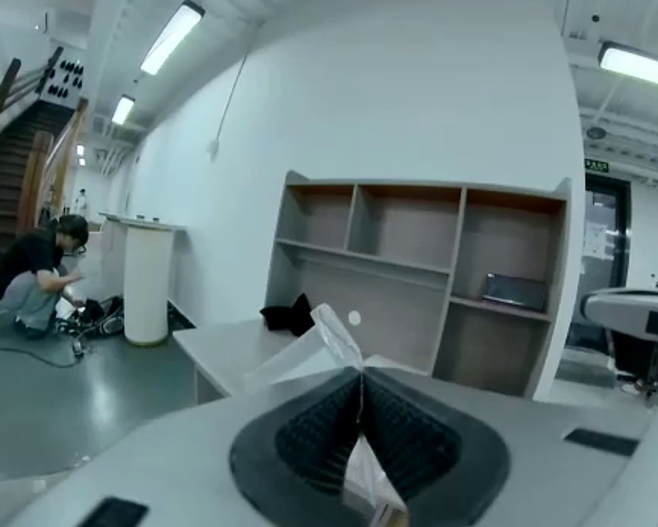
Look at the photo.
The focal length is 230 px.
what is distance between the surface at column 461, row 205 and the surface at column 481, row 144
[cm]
28
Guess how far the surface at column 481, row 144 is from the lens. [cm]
56
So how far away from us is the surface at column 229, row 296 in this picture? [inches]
51
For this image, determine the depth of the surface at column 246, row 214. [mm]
1220
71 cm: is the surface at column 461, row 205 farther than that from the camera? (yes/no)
No.
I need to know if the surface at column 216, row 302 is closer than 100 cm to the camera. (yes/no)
No.
